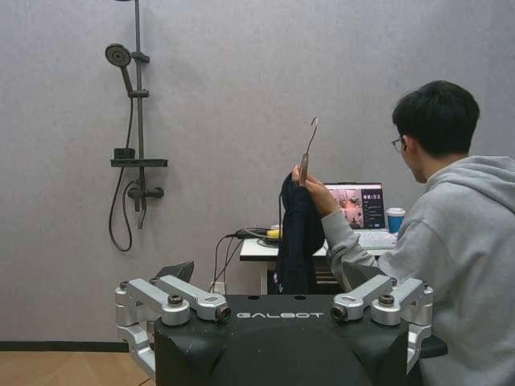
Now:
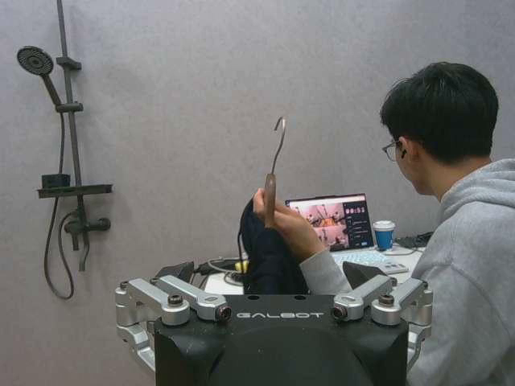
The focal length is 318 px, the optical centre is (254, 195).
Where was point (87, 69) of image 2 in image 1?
[154, 62]
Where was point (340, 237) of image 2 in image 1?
[357, 218]
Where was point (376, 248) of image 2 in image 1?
[387, 230]
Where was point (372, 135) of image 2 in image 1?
[393, 132]
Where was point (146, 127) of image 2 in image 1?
[199, 114]
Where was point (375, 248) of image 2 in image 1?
[386, 229]
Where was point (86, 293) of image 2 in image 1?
[140, 248]
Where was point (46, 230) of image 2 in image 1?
[112, 194]
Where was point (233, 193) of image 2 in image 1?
[268, 174]
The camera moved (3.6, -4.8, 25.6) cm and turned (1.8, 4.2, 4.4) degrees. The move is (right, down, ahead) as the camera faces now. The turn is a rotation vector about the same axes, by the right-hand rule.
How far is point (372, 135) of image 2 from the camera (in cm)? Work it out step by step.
Same point in image 1: (393, 132)
Lens distortion: small
Corrected for the turn = (393, 132) rotated by (-1.8, -4.2, -4.4) degrees = (361, 135)
Disparity in x = 361 - 372 = -11 px
Pixels from centre = 361 - 254 = 107 px
Depth = (focal length * move right - pixels from centre * move ahead) / disparity = (318 * 3.6 - 107 * 25.6) / (-11) = (1144.8 - 2739.2) / (-11) = -1594.4 / (-11) = 144.9 cm
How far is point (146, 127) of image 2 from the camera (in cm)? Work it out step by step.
Same point in image 1: (199, 114)
Lens distortion: small
Corrected for the turn = (199, 114) rotated by (-1.8, -4.2, -4.4) degrees = (169, 129)
Disparity in x = 169 - 146 = 23 px
Pixels from centre = 169 - 254 = -85 px
Depth = (focal length * move right - pixels from centre * move ahead) / disparity = (318 * 3.6 - (-85) * 25.6) / 23 = (1144.8 - (-2176)) / 23 = 3320.8 / 23 = 144.4 cm
